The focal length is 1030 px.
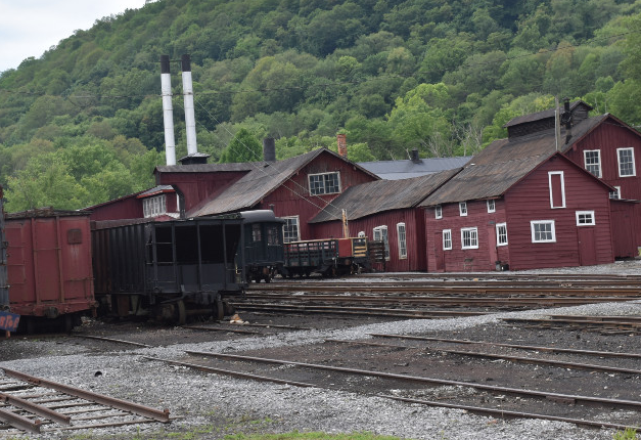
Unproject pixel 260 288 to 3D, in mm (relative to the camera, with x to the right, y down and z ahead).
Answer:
(-2459, 2769, 41688)

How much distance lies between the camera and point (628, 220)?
51936 mm

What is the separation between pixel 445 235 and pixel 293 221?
1340 cm

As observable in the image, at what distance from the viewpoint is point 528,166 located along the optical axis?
47.0 meters

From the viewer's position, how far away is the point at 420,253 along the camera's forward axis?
2078 inches

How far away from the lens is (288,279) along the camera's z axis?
48842mm

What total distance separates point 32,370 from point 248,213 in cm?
2264

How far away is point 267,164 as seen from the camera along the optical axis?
7220cm

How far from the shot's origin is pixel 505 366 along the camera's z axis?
15.3m

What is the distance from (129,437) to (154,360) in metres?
7.67

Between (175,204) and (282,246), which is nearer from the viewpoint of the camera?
(282,246)

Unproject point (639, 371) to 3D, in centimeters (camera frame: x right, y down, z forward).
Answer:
(417, 199, 1369)

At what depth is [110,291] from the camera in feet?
96.7

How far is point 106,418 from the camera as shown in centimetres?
1221

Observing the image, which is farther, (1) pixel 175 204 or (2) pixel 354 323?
(1) pixel 175 204

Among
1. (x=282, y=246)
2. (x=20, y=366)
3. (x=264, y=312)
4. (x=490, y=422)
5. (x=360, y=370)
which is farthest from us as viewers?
(x=282, y=246)

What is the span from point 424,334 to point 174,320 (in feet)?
28.7

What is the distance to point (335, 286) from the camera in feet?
129

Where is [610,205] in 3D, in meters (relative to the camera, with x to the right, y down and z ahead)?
(14.28, -0.73, 51.35)

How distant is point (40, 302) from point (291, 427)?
617 inches

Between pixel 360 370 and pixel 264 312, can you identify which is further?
pixel 264 312

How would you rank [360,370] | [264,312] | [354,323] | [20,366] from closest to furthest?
[360,370] < [20,366] < [354,323] < [264,312]

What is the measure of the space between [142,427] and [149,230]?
1517 centimetres
